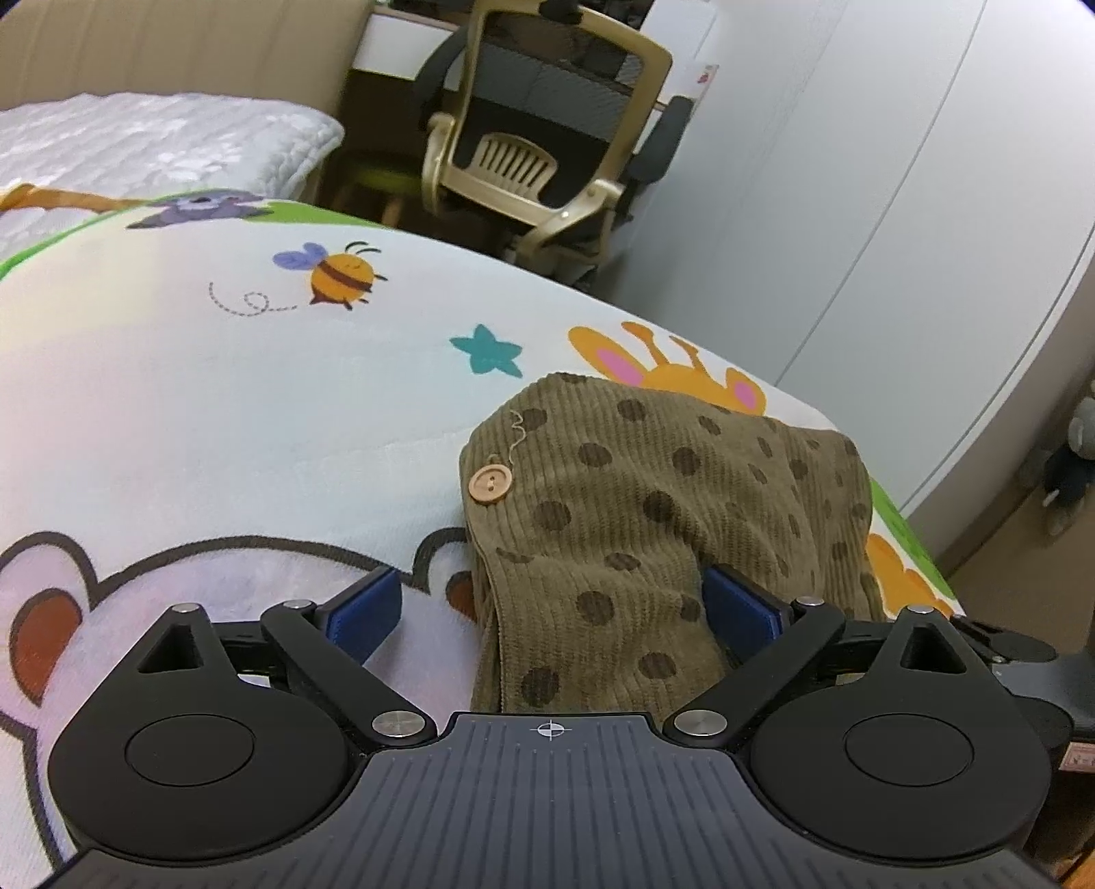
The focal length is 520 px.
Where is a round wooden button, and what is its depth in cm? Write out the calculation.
Location: (490, 482)
Opposite edges: (470, 496), (510, 471)
Size in pixels = sqrt((510 - 470)^2 + (496 - 471)^2) = 47 px
Physical size ≈ 1.2 cm
Distance = focal length * physical size / size in pixels = 520 * 1.2 / 47 = 13.3 cm
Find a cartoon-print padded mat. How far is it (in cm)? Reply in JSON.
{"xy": [226, 409], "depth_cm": 17.9}
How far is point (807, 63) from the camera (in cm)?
81.7
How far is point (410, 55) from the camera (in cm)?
89.9
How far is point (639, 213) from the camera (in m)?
1.41
